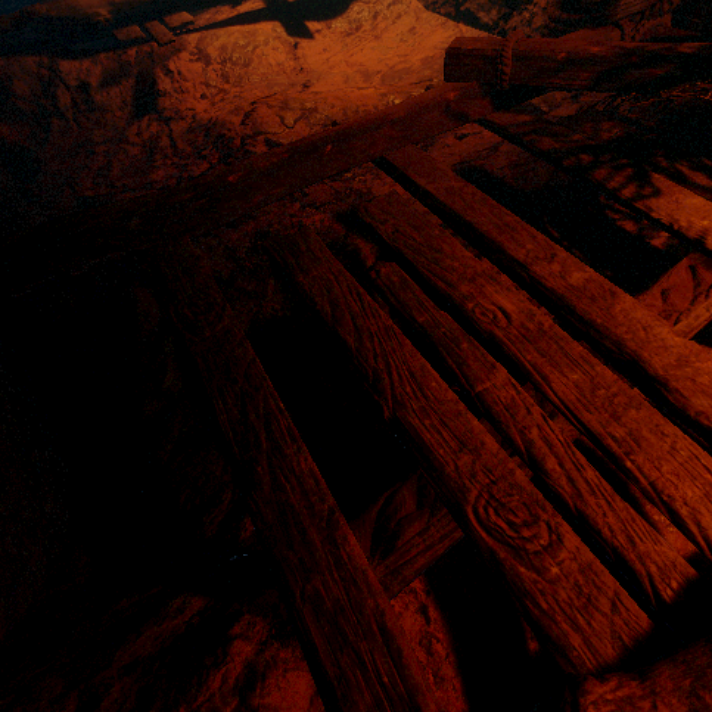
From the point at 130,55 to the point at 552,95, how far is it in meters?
3.94

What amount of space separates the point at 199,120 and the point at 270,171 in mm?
2468

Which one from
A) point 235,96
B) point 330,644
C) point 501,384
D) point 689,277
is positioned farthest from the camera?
point 235,96

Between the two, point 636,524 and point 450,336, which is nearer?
point 636,524

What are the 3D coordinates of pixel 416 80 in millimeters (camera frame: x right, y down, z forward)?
(518, -2411, 4305)

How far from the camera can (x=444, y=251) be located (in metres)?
2.10

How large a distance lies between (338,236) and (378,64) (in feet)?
10.2

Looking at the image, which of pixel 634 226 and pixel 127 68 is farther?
pixel 127 68

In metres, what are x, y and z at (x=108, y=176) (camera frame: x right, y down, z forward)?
(-2.13, -1.53, 4.01)

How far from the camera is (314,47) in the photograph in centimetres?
518

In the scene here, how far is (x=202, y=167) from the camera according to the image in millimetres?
3623

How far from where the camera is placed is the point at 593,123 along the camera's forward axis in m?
2.66

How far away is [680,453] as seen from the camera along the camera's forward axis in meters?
1.42

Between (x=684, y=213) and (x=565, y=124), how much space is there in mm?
911

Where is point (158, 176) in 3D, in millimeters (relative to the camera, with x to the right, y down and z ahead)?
(-1611, -1447, 3821)

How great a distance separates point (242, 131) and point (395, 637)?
3.68 meters

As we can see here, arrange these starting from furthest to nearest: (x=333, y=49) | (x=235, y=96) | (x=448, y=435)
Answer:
(x=333, y=49), (x=235, y=96), (x=448, y=435)

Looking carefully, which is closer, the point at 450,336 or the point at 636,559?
the point at 636,559

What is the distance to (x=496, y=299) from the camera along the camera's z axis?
1.88 m

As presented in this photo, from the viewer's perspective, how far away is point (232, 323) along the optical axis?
74.3 inches

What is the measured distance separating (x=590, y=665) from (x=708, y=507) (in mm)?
559

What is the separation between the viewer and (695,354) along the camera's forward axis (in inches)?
64.2

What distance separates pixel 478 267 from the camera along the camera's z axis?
201 cm
